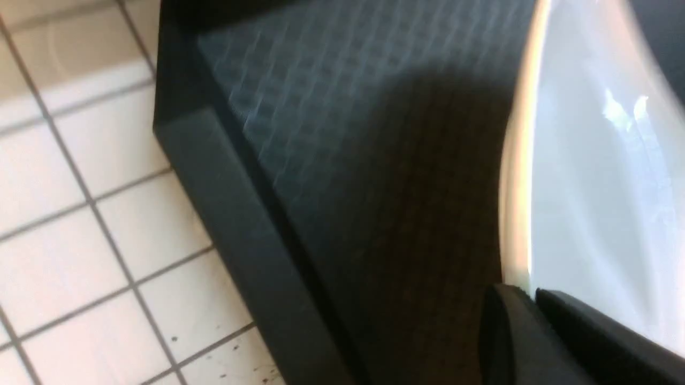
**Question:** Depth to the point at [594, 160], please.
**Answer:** 24.0 cm.

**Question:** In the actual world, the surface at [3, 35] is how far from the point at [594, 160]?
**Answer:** 26.9 cm.

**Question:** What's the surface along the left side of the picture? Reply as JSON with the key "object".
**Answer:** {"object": "white tiled surface"}

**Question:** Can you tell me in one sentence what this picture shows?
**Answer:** A close-up of a black tray-like container with a textured bottom on a white tiled surface, with a smooth, pale, light-rimmed object at the right and a dark gripper tip at the lower edge.

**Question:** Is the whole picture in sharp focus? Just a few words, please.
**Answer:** No, it's partly blurry.

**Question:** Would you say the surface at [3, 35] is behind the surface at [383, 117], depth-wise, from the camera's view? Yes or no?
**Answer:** No.

